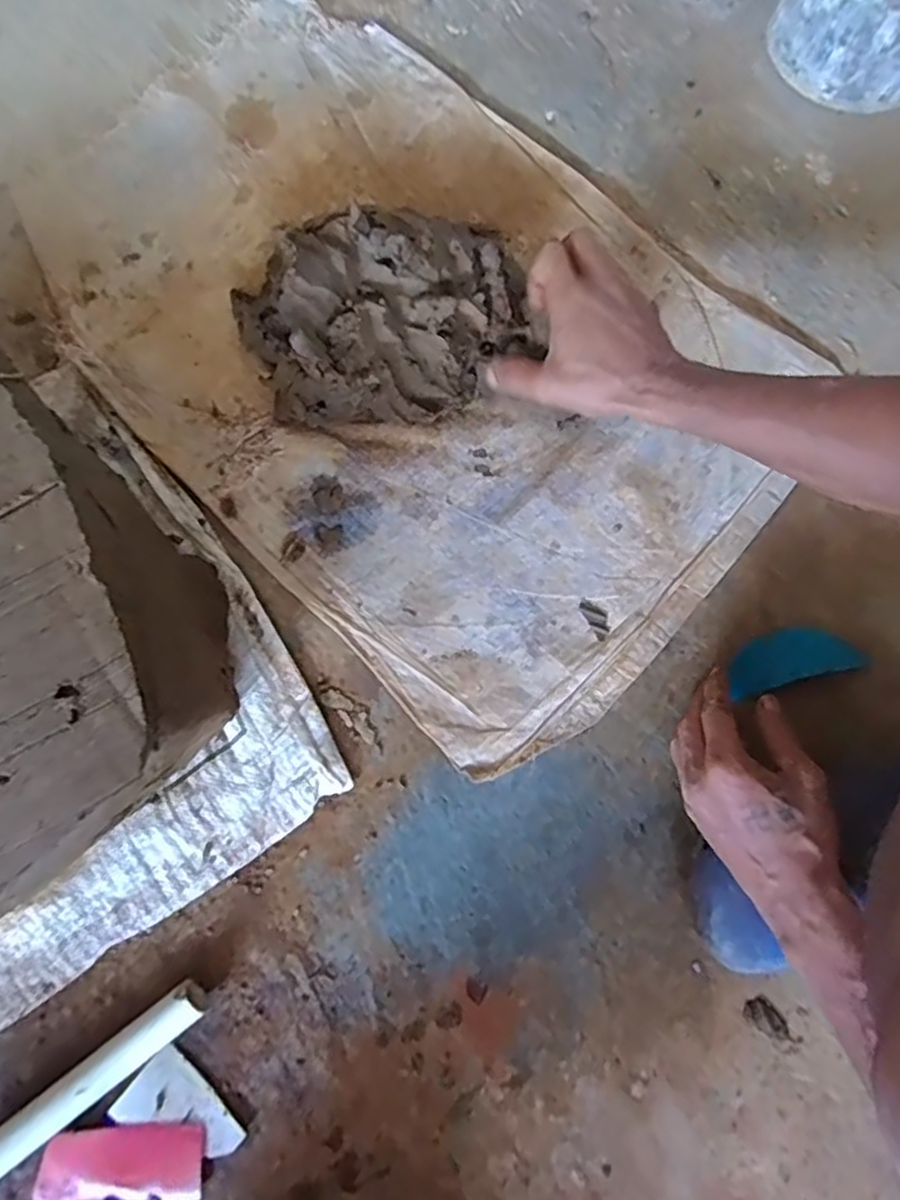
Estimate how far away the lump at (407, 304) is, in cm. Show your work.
Edge pixels: (232, 312), (529, 314)
Actual size: about 24.4 cm
Size in the image = sqrt((529 - 232)^2 + (314 - 312)^2) = 297 px
Focal length: about 690 px
Distance = focal length * actual size / size in the image = 690 * 24.4 / 297 = 56.7 cm
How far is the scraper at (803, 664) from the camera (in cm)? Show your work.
Edge pixels: (728, 692), (865, 654)
Actual size: about 11.2 cm
Size in the image = sqrt((865 - 728)^2 + (692 - 654)^2) = 142 px
Distance = focal length * actual size / size in the image = 690 * 11.2 / 142 = 54.4 cm
